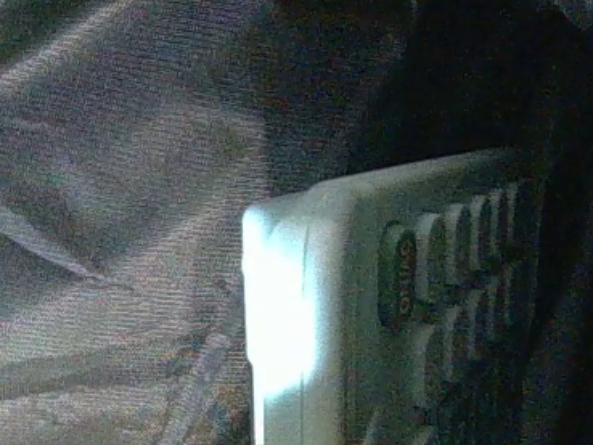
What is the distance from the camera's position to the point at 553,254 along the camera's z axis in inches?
9.53

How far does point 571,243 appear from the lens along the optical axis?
0.787 ft

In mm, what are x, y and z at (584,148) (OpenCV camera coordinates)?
(109, -28, 237)

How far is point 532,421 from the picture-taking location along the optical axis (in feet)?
0.78

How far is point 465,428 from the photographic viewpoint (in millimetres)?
186

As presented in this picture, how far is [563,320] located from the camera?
0.783ft

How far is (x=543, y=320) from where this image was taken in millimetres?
242

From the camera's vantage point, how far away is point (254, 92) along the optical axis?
0.17 metres

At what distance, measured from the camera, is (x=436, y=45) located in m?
0.25

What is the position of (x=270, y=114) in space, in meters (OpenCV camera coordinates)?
(-0.007, -0.029, 0.170)

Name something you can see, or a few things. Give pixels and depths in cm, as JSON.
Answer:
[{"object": "calculator", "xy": [314, 320], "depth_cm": 9.9}]

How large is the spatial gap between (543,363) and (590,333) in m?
0.02
